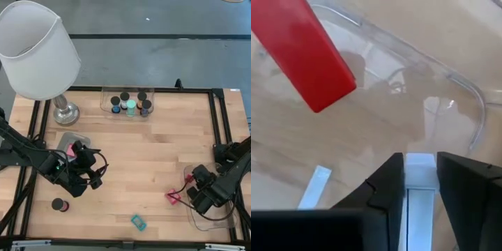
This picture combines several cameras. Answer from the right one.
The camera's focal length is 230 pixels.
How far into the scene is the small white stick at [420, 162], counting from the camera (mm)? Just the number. 112
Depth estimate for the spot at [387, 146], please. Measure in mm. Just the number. 147
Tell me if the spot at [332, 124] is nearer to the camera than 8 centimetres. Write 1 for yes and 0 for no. 0
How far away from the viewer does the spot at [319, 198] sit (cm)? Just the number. 14.6
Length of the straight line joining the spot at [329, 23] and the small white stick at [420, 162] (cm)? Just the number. 8.9
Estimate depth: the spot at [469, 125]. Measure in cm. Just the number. 15.3
